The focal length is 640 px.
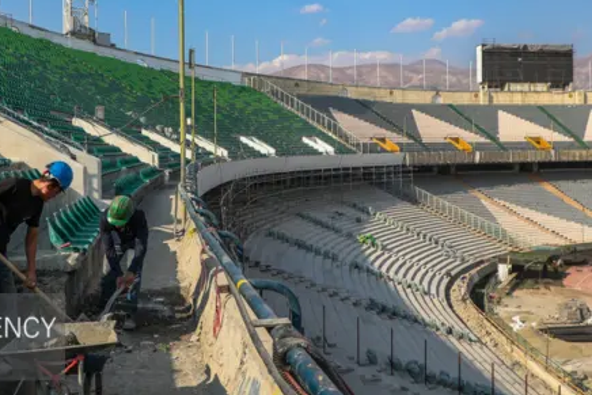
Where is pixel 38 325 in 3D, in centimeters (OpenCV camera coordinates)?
(-183, 91, 445)

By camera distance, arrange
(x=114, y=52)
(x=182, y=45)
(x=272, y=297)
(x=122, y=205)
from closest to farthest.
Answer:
(x=122, y=205) → (x=182, y=45) → (x=272, y=297) → (x=114, y=52)

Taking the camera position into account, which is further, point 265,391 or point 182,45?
point 182,45

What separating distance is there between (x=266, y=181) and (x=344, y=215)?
12.9 feet

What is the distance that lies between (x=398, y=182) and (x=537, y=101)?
816 inches

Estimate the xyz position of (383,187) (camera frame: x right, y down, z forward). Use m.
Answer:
(5.00, -0.61, 38.23)

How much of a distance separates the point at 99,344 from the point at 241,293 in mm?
1022

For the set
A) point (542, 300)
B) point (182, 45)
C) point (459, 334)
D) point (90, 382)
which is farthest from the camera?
point (542, 300)

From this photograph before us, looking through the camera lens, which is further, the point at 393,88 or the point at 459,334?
the point at 393,88

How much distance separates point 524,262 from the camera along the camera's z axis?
2923 cm

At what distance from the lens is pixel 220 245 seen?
20.8ft

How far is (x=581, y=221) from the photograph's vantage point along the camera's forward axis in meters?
38.2

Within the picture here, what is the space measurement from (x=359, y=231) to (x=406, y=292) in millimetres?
6508

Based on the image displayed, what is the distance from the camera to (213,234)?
6.94m

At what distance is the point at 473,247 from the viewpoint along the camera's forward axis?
30.9 meters

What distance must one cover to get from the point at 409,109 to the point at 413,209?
1754cm

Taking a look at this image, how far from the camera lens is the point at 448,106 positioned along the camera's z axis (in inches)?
2026

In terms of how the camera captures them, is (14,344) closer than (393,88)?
Yes

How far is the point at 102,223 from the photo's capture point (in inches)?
289

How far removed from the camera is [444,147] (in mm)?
44548

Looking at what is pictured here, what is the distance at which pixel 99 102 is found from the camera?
27.5 meters

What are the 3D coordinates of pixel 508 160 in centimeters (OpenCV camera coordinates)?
(1349, -245, 4310)

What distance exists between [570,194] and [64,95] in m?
31.3
